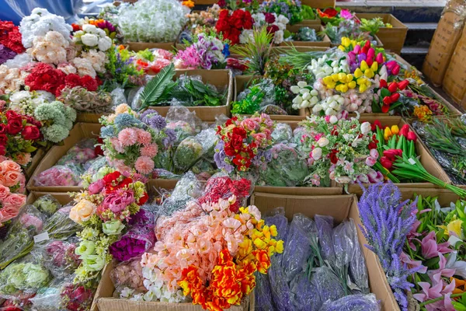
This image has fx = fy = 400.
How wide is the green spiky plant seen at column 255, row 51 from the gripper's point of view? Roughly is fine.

Approx. 29 centimeters.

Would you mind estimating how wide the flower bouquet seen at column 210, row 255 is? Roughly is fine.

Approx. 41 centimeters.

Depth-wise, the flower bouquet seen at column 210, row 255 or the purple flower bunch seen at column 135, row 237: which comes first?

The flower bouquet.

